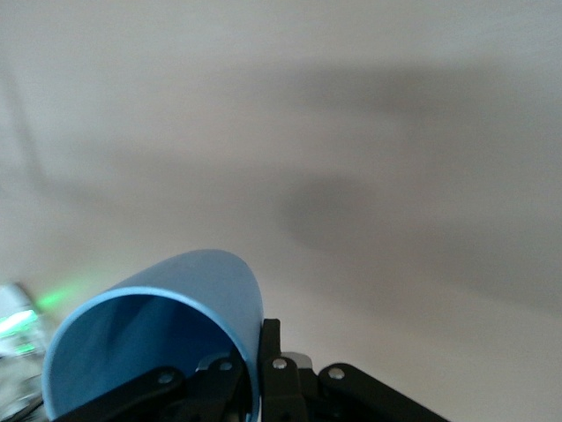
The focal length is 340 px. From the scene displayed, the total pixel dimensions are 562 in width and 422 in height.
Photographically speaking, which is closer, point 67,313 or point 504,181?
point 504,181

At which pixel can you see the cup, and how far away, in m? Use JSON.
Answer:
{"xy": [158, 327], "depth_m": 0.188}

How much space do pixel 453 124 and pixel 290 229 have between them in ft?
0.624

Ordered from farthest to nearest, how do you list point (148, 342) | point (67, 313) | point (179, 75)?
1. point (67, 313)
2. point (179, 75)
3. point (148, 342)

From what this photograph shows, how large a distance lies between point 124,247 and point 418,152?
48.4 centimetres

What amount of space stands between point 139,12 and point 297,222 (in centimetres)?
29.1

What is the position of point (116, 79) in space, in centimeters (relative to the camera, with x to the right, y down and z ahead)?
(-21.1, -16.9, 43.5)

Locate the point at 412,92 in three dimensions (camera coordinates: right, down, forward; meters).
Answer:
(0.104, -0.093, 0.267)

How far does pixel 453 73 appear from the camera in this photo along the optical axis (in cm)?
24.9

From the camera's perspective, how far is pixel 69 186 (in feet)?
1.942

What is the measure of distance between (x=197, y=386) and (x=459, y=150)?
9.87 inches

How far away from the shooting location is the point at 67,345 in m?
0.131

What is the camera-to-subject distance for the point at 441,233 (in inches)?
11.60

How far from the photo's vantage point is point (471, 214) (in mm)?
277

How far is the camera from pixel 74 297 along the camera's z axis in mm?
761

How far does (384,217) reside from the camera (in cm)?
31.7

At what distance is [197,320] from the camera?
0.682ft

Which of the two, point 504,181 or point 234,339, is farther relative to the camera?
point 504,181
